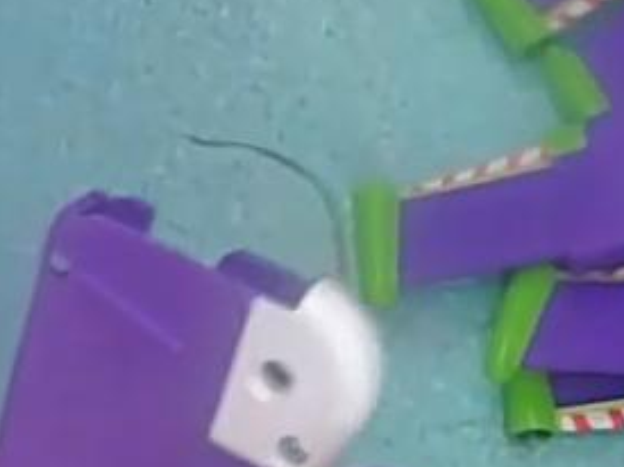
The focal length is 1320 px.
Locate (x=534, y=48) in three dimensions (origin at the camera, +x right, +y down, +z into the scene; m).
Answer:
(0.063, -0.053, 0.374)

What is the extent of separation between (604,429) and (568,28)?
0.378 ft

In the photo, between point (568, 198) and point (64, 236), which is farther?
point (568, 198)

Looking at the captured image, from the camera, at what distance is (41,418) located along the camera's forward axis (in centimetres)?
20.7

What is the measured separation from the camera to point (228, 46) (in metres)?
0.399

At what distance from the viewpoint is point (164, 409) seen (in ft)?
0.642

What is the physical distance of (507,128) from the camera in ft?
1.198

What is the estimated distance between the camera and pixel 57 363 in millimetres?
202

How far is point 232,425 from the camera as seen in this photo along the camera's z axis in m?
0.191

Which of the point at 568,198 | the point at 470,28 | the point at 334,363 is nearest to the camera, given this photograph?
the point at 334,363

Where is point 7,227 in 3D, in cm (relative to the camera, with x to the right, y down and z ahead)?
(-8.4, -0.2, 37.7)

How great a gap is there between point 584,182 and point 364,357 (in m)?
0.175

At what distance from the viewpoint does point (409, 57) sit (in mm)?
387

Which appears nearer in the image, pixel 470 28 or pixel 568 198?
pixel 568 198

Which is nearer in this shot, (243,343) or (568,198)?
(243,343)

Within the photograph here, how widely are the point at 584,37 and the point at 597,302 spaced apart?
83mm

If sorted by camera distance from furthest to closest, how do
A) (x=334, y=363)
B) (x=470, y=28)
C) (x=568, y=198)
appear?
(x=470, y=28) > (x=568, y=198) > (x=334, y=363)

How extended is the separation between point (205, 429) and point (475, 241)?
16.3 cm

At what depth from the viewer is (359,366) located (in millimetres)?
182

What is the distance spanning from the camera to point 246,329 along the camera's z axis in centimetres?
18.4

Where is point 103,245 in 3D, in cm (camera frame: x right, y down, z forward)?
(-2.9, 0.2, 19.0)

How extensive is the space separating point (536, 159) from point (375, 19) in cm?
7.5

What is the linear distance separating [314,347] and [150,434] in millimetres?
32
